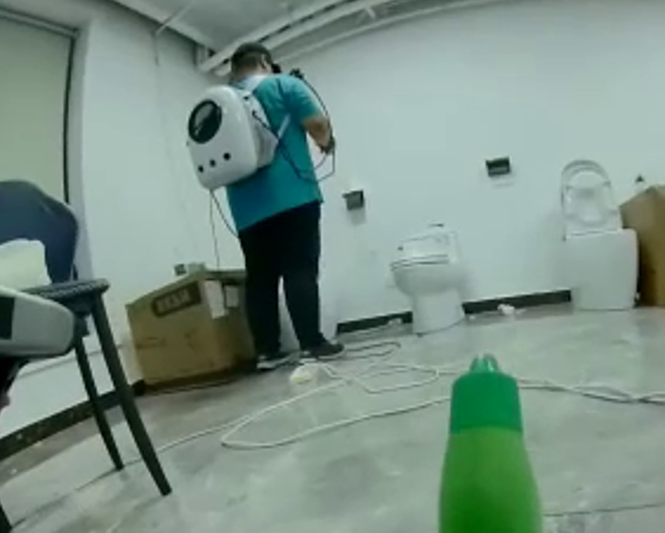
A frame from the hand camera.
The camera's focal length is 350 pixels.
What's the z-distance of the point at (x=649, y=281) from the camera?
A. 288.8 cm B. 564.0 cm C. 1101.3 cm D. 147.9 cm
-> D
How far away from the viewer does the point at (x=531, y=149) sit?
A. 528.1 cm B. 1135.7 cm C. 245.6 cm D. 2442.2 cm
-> C
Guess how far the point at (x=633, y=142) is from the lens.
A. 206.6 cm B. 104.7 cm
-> A
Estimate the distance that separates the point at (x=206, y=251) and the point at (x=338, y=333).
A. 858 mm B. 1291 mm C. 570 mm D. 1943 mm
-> B
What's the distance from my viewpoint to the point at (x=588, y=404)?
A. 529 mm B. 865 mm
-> A
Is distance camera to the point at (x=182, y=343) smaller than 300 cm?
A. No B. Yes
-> B
